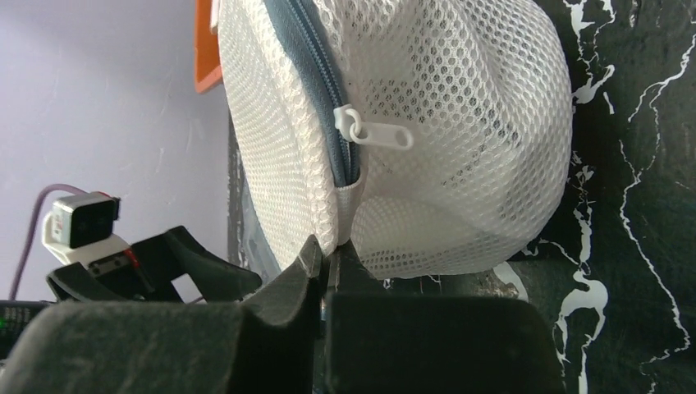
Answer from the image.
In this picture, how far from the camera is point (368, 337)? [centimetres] 3.2 cm
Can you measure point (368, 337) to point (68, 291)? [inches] 12.5 in
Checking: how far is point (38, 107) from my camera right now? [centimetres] 67.3 cm
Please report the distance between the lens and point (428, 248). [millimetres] 161 mm
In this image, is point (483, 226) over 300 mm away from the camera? no
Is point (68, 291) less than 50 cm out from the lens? yes
